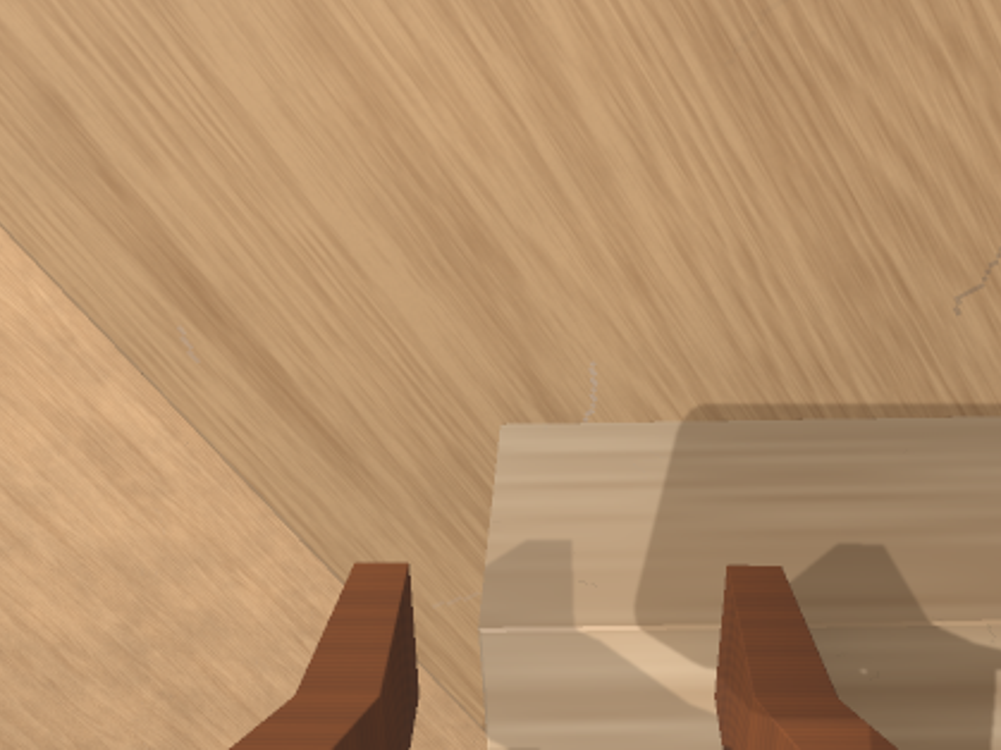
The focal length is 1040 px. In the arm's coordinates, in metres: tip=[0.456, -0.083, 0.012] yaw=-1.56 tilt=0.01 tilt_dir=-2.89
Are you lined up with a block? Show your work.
Block: pixel (873, 548)
Spot straight below the gripper: (568, 416)
Error right in the image ≈ 0.040 m
Error up in the image ≈ 0.000 m
Image right, in the arm's axes = (cos(yaw), sin(yaw)) = (cos(-1.56), sin(-1.56)) = (0.011, -1.000)
Image up, in the arm's axes = (-sin(yaw), cos(yaw)) = (1.000, 0.011)
Move = error right · image right + error up · image up = 0.040 · (0.011, -1.000) + 0.000 · (1.000, 0.011) = (0.000, -0.040) m
Goal = tip + move = (0.456, -0.083) + (0.000, -0.040) = (0.456, -0.123) m
Length of the move = √(0.000² + (-0.040)²) = 0.040 m
Lined up (within 0.02 m)? 0.040 ≥ 0.02, so no
